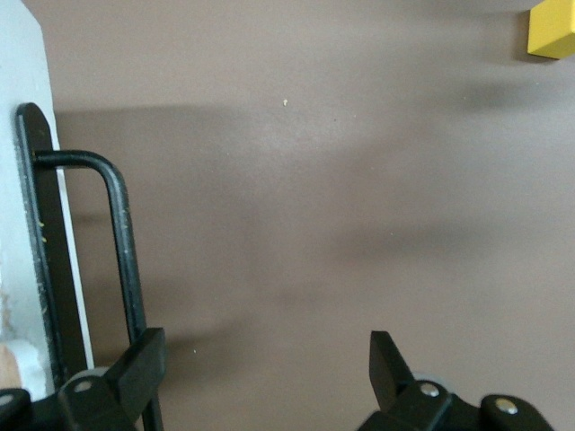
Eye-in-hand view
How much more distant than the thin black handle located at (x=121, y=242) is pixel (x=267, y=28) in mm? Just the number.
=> 173
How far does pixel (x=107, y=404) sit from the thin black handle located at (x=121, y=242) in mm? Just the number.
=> 63
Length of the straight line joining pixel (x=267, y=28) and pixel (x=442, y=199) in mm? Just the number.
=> 239
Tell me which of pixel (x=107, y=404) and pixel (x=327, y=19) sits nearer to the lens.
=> pixel (x=107, y=404)
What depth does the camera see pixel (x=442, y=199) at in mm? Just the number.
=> 359
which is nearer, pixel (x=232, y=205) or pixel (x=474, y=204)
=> pixel (x=232, y=205)
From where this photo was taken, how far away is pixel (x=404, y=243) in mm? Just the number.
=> 351
